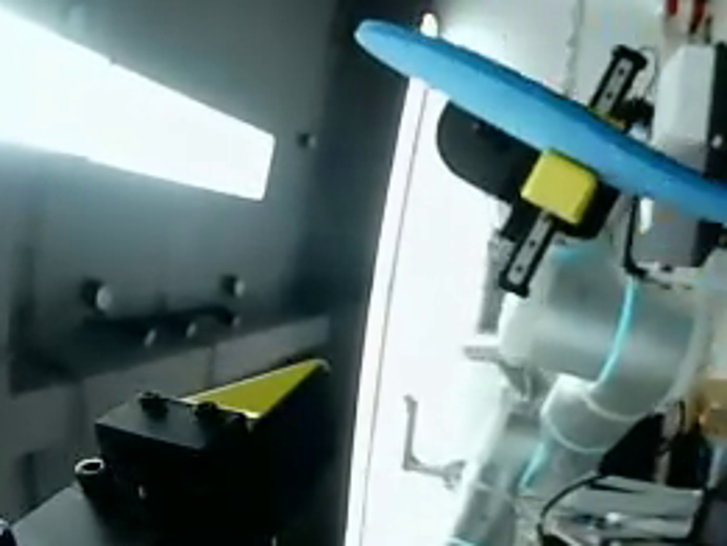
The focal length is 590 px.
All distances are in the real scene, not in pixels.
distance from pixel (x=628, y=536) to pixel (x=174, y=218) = 2.93 m
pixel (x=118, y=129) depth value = 1.69 m
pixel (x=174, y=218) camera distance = 3.49 m
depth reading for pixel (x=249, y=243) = 4.40 m
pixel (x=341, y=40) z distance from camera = 4.99 m
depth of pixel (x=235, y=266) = 4.27 m
